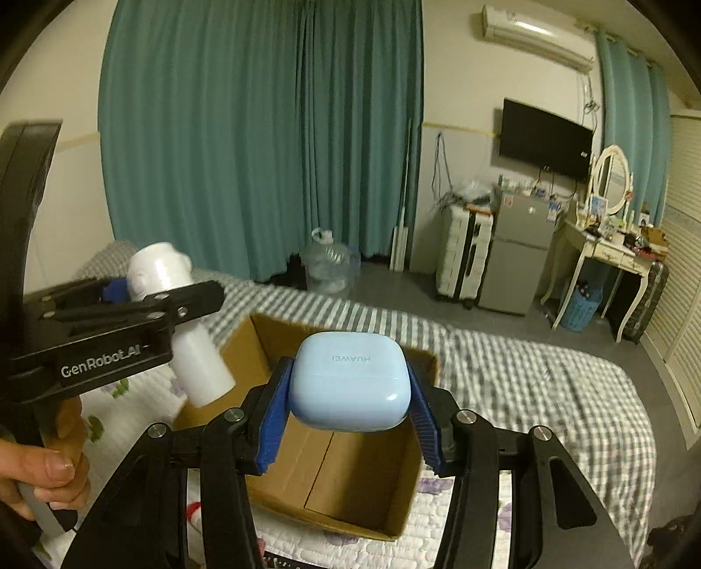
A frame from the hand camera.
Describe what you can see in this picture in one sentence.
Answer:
A gripper holds a light blue case above an open cardboard box on a bed, while another gripper holds a white object, in a bedroom with a fridge, a television and a dressing table.
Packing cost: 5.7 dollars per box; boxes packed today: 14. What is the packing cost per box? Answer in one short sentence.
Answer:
The packing cost is 5.7 dollars per box.
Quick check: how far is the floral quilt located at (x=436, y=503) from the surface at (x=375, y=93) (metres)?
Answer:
2.14 m or so.
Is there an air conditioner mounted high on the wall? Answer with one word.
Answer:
Yes
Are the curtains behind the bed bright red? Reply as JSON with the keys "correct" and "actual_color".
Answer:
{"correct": false, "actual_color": "teal green"}
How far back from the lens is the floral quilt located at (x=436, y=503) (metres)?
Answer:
It's 0.22 m away.
